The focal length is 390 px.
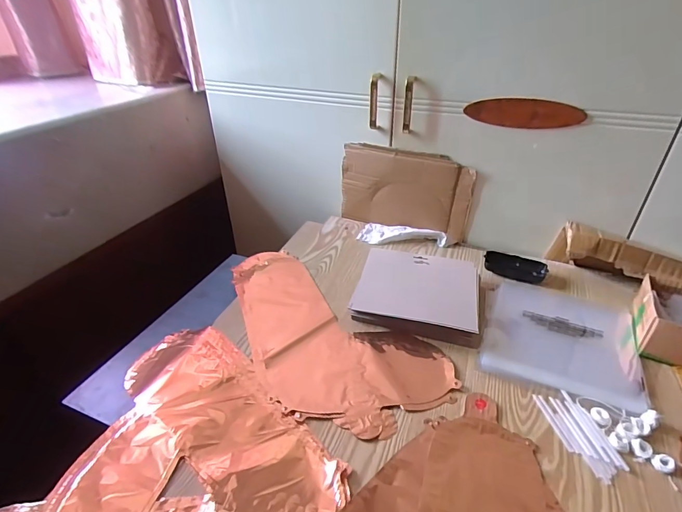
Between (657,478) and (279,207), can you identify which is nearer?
(657,478)

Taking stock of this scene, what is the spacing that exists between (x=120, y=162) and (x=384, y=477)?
3.222 ft

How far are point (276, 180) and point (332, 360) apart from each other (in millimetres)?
756

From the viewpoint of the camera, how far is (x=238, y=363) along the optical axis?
0.58m

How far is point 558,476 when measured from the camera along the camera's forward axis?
1.446 feet

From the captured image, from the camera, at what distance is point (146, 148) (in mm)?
1068

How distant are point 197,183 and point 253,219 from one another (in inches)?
9.17

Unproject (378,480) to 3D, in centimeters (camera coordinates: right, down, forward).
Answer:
(4.2, 24.9, 43.4)

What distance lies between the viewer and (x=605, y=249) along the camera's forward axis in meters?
0.71

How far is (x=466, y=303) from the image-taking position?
63.8cm

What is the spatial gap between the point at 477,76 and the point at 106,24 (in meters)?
1.30

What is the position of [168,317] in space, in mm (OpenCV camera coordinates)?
(-310, 110, 703)

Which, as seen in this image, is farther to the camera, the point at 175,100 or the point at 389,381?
the point at 175,100

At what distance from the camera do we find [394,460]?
457 mm

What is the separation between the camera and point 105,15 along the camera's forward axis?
3.679 ft

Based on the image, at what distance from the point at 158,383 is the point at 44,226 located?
0.53m

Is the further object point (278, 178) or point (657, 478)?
point (278, 178)

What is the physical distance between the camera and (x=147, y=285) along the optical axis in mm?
1034

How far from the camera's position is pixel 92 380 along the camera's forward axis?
587 mm

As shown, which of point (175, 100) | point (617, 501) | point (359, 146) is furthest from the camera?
point (175, 100)

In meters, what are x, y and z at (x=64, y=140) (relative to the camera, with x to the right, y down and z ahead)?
(-0.619, -0.259, 0.875)

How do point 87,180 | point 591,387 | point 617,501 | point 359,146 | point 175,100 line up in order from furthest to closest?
point 175,100, point 87,180, point 359,146, point 591,387, point 617,501

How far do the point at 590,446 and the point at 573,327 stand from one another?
0.21 m
